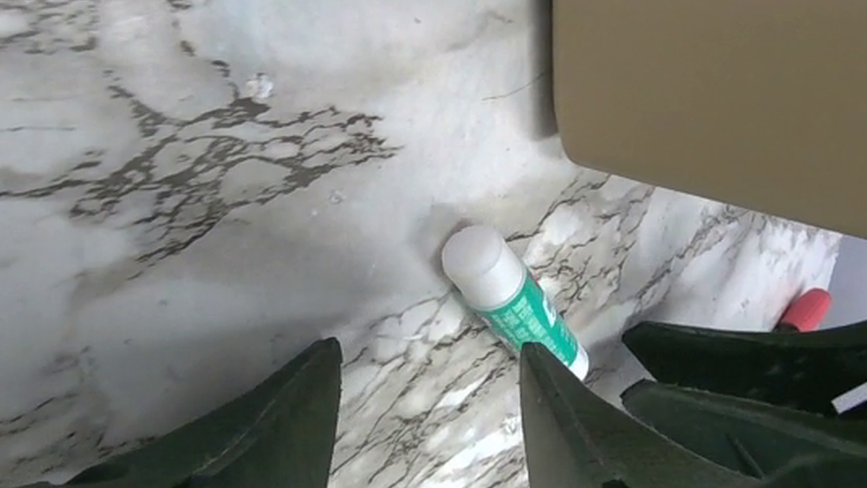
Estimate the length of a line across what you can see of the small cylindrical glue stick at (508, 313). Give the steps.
Actual size ≈ 1.8 cm
Edge pixels: (490, 327), (540, 291)
Apparent size = √((540 − 490)² + (327 − 291)²) = 62 px
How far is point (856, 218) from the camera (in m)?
0.132
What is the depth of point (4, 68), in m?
0.092
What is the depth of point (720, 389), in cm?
27.2
